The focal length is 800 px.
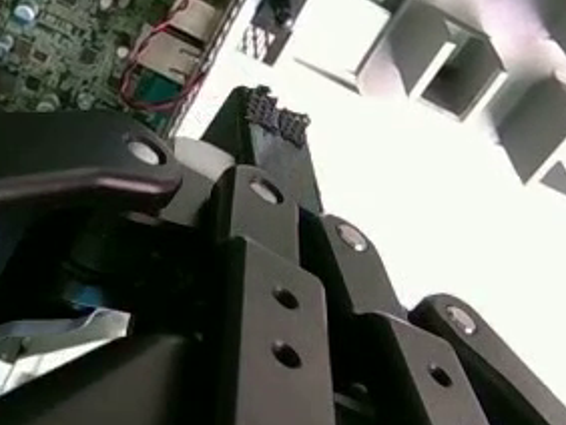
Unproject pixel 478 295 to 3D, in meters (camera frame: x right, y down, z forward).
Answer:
(0.108, 0.047, 0.456)

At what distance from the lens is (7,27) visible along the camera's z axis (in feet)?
1.105

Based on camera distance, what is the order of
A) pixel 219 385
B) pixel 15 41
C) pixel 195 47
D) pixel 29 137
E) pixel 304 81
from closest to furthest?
pixel 219 385
pixel 29 137
pixel 195 47
pixel 15 41
pixel 304 81

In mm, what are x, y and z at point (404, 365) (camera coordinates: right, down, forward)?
(15, 20, 102)

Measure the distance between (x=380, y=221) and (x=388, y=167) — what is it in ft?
0.106

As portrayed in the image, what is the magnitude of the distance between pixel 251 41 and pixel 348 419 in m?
0.114

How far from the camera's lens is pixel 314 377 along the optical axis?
8.9cm

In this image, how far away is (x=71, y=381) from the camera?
0.078 m

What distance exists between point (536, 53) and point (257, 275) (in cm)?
30.6

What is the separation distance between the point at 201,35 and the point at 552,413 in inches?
9.15

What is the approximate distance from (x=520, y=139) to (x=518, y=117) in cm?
1.3

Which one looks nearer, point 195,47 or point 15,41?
point 195,47

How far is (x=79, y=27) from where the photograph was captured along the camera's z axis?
34.0 cm

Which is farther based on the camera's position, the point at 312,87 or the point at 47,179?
the point at 312,87

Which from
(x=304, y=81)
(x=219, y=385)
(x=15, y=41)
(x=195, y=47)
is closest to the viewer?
(x=219, y=385)

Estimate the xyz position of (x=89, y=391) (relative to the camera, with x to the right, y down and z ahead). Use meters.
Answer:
(-0.020, 0.018, 0.078)

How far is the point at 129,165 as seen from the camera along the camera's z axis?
11.3 cm

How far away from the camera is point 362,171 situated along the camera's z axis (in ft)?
1.339

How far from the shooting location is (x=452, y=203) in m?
0.421

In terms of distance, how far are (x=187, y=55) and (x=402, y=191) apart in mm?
147

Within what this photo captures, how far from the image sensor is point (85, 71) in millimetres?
351

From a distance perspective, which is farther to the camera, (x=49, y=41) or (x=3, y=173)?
(x=49, y=41)

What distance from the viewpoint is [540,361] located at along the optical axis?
48.7 centimetres
